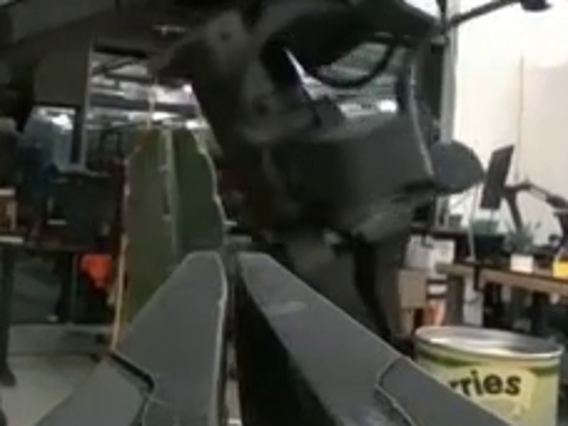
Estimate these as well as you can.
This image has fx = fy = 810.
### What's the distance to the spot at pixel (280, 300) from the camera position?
I'd say 91 millimeters.

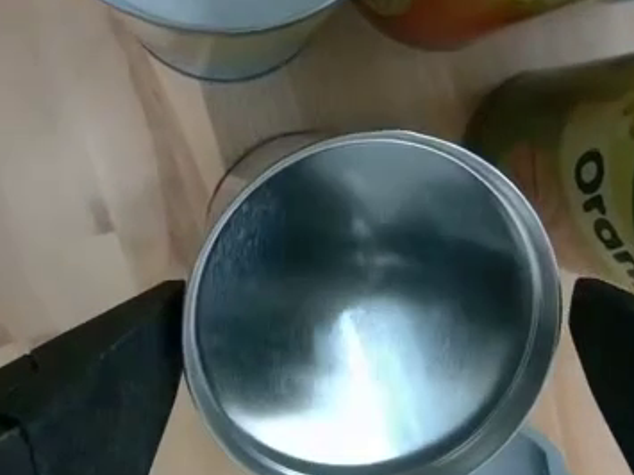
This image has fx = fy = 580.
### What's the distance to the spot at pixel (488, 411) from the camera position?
I'd say 113 millimeters.

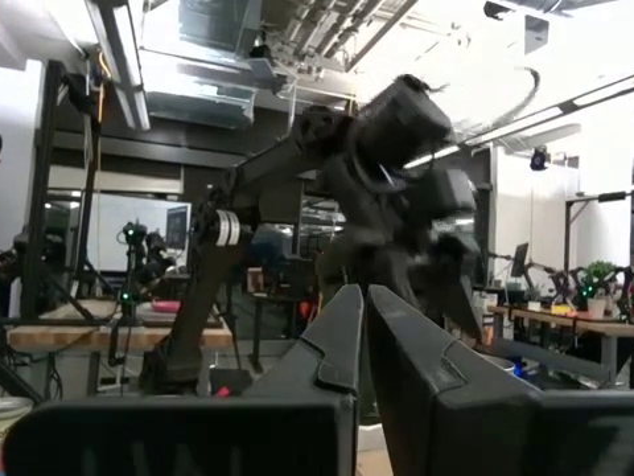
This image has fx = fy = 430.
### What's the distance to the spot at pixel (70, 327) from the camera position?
I'd say 1762 millimeters.

